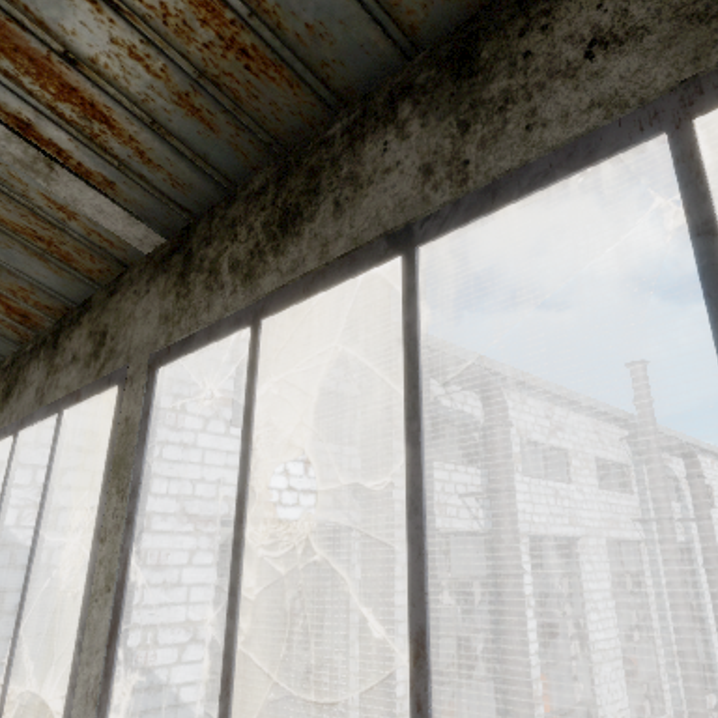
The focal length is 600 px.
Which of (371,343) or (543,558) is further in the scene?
(543,558)

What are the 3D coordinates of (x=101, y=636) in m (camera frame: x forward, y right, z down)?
(2.34, -0.93, 1.01)

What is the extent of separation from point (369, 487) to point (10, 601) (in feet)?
17.4

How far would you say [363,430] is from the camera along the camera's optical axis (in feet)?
36.5

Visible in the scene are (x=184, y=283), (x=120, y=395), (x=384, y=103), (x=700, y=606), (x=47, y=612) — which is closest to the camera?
(x=384, y=103)

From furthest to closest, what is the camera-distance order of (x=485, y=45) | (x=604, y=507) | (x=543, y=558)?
(x=543, y=558), (x=604, y=507), (x=485, y=45)

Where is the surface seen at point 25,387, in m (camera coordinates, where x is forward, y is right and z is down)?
(3.91, -2.06, 0.16)

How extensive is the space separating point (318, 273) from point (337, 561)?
11.7 m

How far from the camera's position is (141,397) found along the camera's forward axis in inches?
103

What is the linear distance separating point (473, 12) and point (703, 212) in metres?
0.97

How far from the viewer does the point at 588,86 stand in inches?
49.8

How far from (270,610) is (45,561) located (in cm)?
4062

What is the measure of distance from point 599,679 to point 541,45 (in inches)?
736

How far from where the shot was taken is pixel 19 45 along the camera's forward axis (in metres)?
2.11

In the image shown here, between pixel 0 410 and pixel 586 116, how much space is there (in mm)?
4192

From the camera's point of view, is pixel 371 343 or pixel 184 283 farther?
pixel 371 343

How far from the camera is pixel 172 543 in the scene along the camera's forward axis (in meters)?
9.22

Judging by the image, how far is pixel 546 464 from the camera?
29252 millimetres

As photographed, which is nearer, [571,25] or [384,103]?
[571,25]

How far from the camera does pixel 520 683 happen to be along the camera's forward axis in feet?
39.8

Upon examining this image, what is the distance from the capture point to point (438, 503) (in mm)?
13476

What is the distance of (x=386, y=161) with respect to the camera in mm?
1743

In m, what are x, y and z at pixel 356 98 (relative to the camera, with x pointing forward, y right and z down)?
(1.95, 0.00, -0.87)
